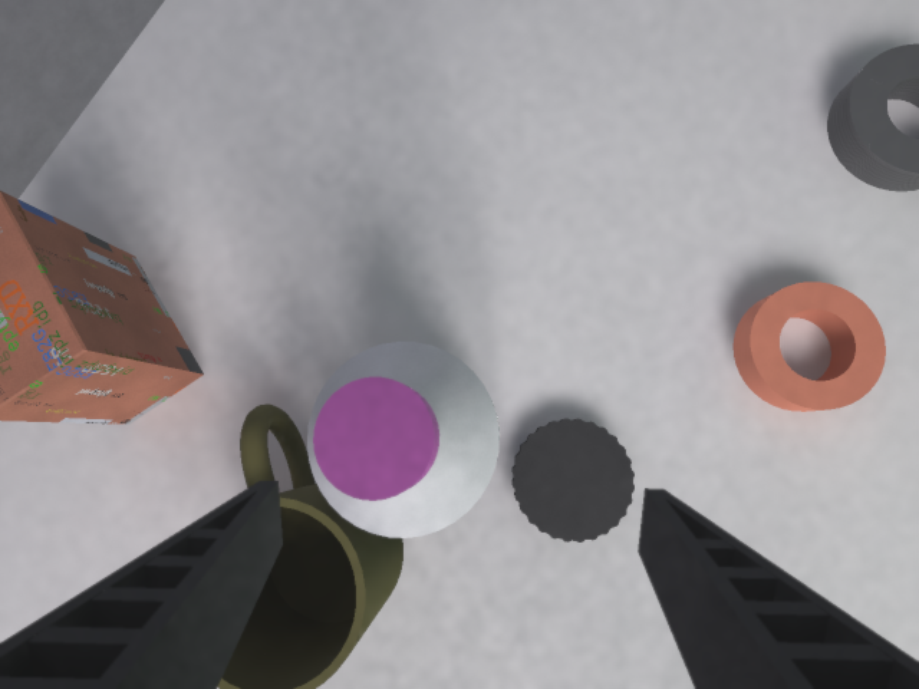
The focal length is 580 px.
[INFO] Aim at the mug image vertical direction: down
[INFO] the box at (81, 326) above/below tool axis (wrist cam): up 1 cm
[INFO] point (603, 129) ahead of fingertips along the tool axis: 22 cm
[INFO] planar fingertip move to the roll of tape at (869, 122): right 19 cm and up 9 cm
